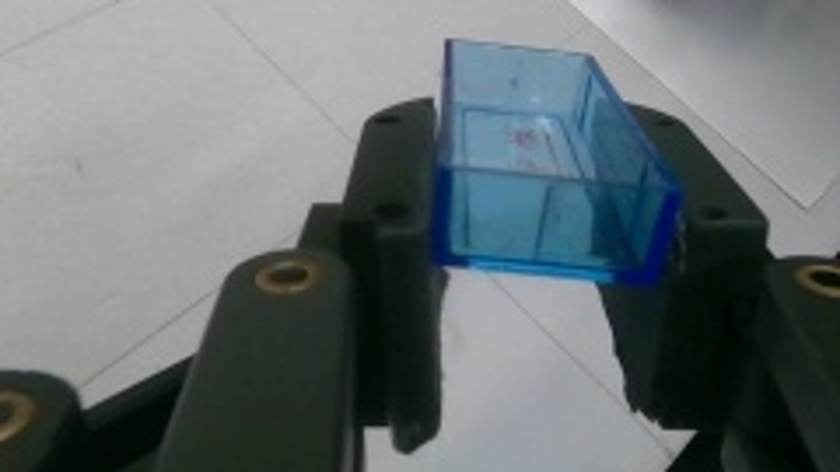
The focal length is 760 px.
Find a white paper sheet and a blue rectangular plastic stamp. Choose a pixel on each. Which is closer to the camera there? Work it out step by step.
White paper sheet: pixel (782, 61), depth ≈ 26.8 cm
Blue rectangular plastic stamp: pixel (554, 183), depth ≈ 8.9 cm
Comparison: 8.9 < 26.8
Closer to the camera: blue rectangular plastic stamp
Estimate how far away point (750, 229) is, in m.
0.086
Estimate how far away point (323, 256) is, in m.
0.082
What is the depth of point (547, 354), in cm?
19.5
